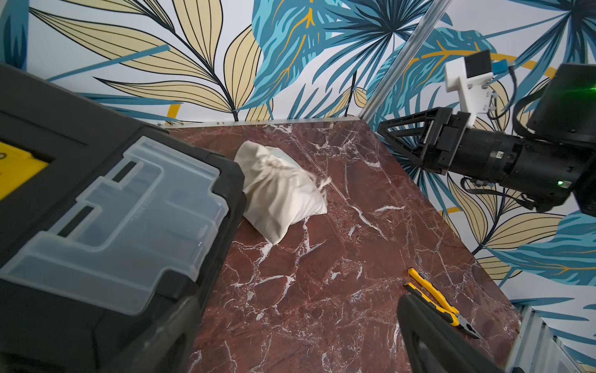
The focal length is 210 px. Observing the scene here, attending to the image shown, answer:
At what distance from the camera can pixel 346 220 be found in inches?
19.45

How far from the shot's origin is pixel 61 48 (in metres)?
0.308

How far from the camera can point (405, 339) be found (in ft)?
0.295

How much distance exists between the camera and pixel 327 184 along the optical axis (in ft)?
1.768

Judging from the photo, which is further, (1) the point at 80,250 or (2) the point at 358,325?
(2) the point at 358,325

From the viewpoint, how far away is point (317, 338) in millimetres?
333

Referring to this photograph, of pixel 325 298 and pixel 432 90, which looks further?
pixel 432 90

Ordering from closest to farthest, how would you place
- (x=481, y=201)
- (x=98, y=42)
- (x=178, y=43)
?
(x=98, y=42) < (x=178, y=43) < (x=481, y=201)

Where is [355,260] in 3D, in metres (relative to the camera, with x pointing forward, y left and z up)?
(0.443, -0.122, -0.149)

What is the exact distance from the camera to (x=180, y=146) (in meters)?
0.218

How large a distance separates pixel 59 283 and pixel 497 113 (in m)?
0.828

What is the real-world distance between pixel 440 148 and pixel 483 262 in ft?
1.995

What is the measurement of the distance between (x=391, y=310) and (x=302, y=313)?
19.1 cm

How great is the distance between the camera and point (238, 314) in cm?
31.1

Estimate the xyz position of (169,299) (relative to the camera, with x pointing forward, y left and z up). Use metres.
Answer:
(0.147, 0.090, -0.075)

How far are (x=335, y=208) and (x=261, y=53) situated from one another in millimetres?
370

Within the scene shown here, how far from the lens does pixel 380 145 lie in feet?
2.485
